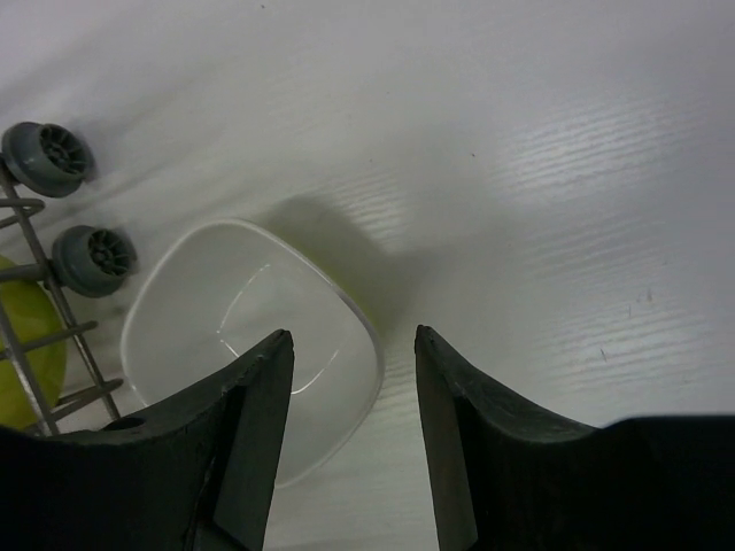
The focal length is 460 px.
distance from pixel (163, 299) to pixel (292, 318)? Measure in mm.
58 millimeters

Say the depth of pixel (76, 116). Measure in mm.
228 millimeters

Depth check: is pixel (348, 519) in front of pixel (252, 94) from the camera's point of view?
no

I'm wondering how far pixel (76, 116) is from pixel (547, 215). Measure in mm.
234 millimeters

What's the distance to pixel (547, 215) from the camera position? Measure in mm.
190 millimeters

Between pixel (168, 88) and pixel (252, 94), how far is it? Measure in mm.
44 millimeters

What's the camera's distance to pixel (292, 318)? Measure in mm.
218 millimeters

